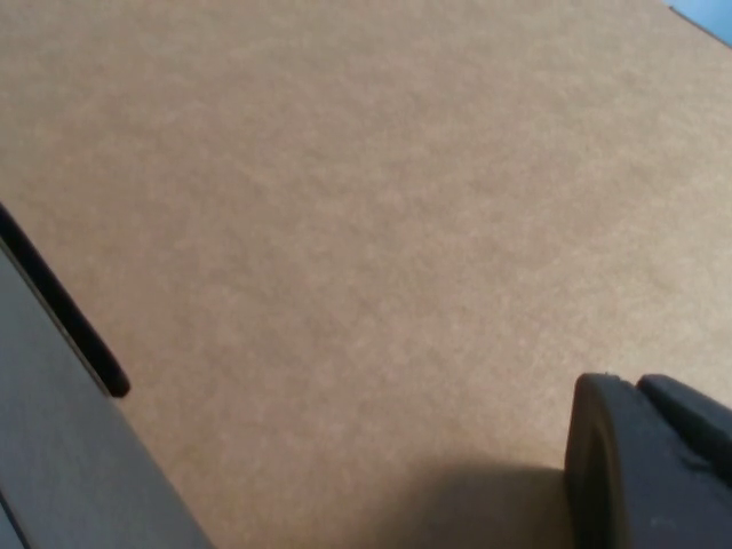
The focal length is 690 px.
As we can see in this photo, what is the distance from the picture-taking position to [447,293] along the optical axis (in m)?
0.16

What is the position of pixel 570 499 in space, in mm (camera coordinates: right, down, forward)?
(37, 38, 122)

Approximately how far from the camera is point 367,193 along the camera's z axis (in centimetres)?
17.6

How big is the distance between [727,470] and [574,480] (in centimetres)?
3.2

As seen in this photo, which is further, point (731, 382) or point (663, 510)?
point (731, 382)

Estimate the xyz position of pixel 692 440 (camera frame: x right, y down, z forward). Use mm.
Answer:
(45, 21, 95)

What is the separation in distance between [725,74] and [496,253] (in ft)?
0.57

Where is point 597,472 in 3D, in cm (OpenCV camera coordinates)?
(3.5, 2.8, 10.3)

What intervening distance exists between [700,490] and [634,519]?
0.042ft

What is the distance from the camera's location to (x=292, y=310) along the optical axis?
5.73 inches

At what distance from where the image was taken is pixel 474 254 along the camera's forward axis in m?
0.17

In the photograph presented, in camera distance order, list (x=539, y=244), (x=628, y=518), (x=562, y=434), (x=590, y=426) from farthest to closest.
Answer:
(x=539, y=244) → (x=562, y=434) → (x=590, y=426) → (x=628, y=518)

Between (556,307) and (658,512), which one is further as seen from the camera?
(556,307)

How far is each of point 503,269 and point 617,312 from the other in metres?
0.03

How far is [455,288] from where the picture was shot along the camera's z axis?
16.1 centimetres

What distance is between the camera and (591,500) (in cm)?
10.5

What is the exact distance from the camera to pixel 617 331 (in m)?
0.16

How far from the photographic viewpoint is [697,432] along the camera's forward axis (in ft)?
0.32

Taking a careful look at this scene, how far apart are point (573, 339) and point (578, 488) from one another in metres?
0.05

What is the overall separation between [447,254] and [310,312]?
4.1cm

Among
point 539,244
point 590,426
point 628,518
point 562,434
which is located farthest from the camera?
point 539,244

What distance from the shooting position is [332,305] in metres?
0.15
